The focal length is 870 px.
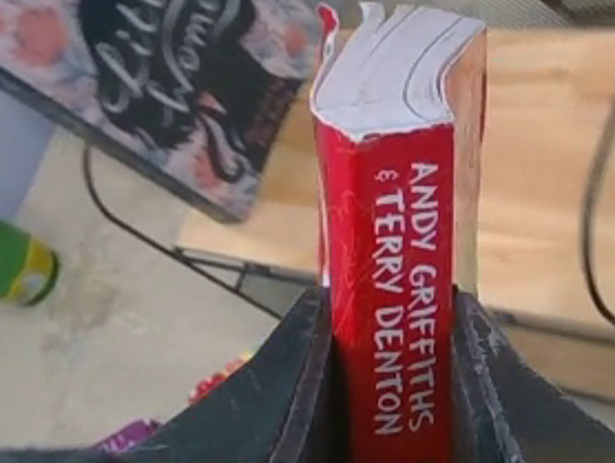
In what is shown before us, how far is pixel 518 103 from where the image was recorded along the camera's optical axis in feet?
1.42

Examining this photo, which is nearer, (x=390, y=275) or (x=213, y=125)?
(x=390, y=275)

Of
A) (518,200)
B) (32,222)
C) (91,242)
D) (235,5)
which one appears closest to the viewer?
(518,200)

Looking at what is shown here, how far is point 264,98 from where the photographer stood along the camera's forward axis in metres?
0.50

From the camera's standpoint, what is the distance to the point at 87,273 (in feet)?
2.67

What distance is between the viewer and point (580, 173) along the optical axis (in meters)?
0.40

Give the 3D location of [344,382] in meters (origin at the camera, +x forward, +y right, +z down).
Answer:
(0.099, 0.004, 0.017)

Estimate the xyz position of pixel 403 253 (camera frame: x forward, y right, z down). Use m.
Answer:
(0.115, 0.013, 0.003)

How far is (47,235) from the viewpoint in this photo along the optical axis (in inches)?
34.23

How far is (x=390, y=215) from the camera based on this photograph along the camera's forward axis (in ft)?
0.38

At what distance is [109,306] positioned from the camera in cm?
78.4

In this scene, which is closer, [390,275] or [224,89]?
[390,275]

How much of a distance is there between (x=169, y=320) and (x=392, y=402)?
2.089 ft

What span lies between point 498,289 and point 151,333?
41.0 centimetres

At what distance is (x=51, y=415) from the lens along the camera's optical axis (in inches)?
30.30

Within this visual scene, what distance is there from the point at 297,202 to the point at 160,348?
291mm

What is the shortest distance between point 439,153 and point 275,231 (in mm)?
377

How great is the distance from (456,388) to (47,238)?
81.6 centimetres

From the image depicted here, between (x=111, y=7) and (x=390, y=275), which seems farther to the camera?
(x=111, y=7)

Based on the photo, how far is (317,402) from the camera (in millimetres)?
96

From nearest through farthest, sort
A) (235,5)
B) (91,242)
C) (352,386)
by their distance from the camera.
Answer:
(352,386) < (235,5) < (91,242)

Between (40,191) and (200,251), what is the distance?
17.35 inches

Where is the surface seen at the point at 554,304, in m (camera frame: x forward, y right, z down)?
(0.382, 0.110, 0.033)
